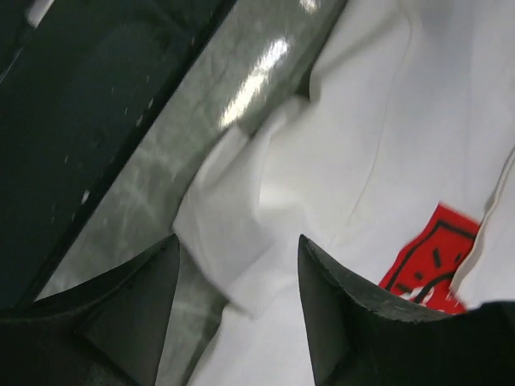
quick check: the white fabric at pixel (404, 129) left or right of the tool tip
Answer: Right
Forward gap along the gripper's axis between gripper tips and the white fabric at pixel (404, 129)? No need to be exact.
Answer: 11 cm
